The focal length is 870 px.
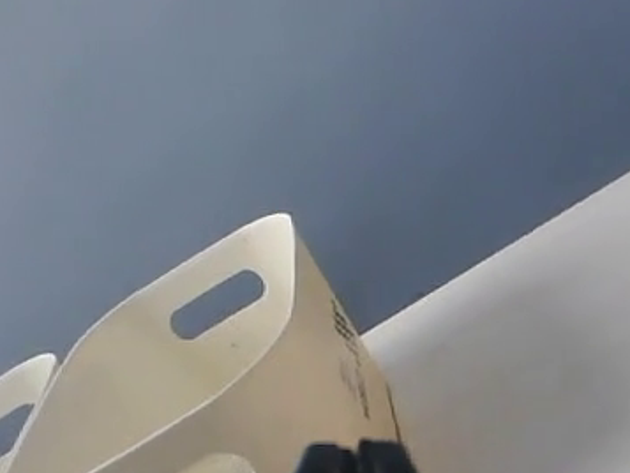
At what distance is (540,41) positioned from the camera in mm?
947

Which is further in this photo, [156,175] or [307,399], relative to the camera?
[156,175]

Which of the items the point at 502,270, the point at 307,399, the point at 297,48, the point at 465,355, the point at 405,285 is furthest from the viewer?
the point at 405,285

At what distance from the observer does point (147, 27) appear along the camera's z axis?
922mm

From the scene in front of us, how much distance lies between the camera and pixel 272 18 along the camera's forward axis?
3.040ft

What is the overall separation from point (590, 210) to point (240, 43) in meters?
0.444

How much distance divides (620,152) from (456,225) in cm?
20.4

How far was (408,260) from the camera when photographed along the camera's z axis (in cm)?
102.0

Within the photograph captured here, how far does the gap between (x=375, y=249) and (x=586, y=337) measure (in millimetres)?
514

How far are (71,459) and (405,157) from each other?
1.897ft

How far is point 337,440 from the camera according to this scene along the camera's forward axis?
410 millimetres

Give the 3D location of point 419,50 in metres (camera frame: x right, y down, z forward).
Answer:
(0.113, -0.201, 0.944)

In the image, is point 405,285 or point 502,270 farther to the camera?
point 405,285

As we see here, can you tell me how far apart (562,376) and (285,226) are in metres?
0.194

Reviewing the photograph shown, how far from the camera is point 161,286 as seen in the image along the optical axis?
62.0 cm

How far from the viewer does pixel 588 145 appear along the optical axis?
0.986 meters

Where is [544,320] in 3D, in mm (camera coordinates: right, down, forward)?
(149, 54, 555)

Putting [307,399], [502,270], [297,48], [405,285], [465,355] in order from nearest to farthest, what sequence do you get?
[307,399], [465,355], [502,270], [297,48], [405,285]

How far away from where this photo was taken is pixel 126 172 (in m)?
0.969

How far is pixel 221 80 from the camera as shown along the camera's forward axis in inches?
37.13

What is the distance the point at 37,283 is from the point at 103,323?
0.428 meters

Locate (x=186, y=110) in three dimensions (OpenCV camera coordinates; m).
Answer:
(-0.138, -0.135, 0.951)

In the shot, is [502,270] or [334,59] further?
[334,59]
